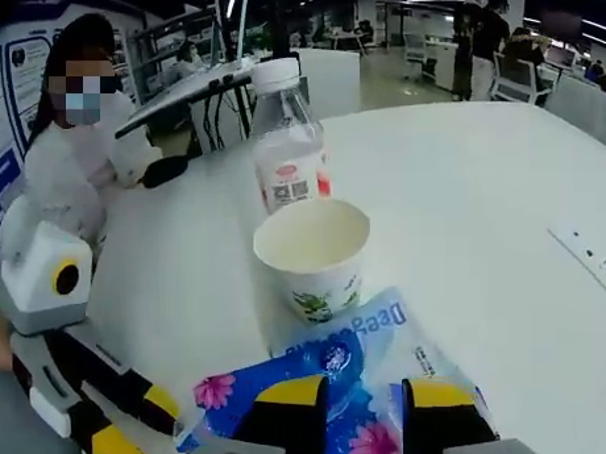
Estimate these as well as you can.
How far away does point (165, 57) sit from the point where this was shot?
It's 3.172 metres away.
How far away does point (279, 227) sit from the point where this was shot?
It's 0.189 metres away.
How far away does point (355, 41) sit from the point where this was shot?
It's 4.176 metres away.
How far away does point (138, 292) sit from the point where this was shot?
It's 0.274 metres away.
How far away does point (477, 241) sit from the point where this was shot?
It's 0.240 metres away.
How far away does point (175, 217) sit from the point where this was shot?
It's 0.371 metres away.
